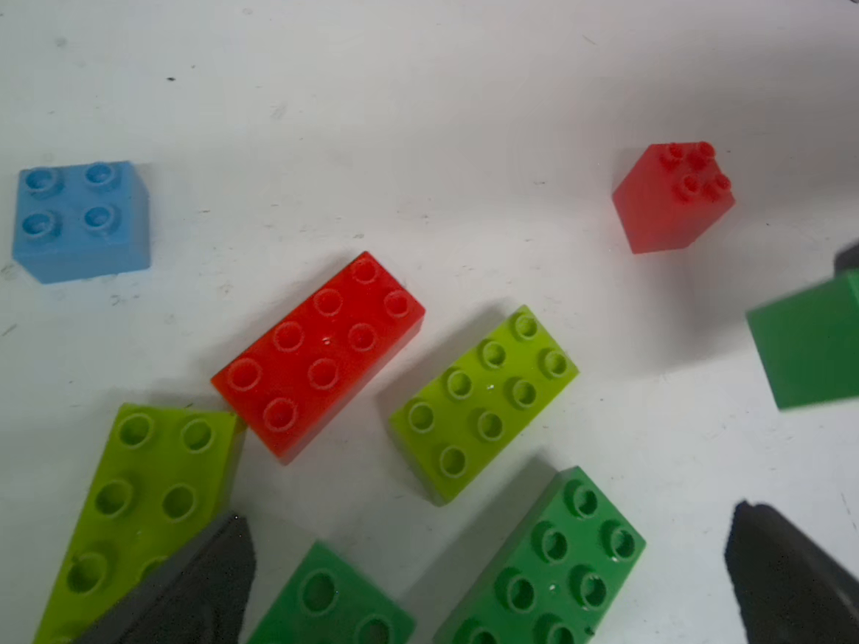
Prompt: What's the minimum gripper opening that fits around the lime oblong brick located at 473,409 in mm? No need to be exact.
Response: 31

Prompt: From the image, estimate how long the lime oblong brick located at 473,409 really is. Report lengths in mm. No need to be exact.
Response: 64

